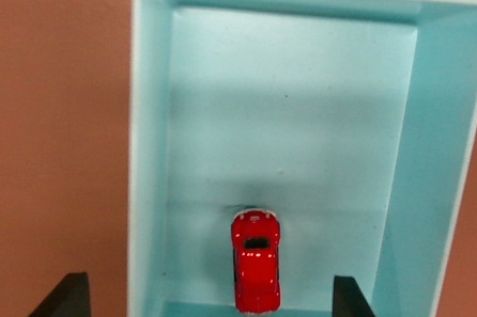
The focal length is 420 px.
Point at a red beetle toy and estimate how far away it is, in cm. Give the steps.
Location: (255, 230)
Endpoints: (255, 209), (255, 313)
Size in the image = 313 - 209 = 104 px
Real size: about 10.2 cm
Distance from the camera = focal length * real size / size in the image = 420 * 10.2 / 104 = 41.2 cm
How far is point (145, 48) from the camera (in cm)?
29.3
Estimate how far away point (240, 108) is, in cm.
37.8
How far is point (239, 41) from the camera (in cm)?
36.4
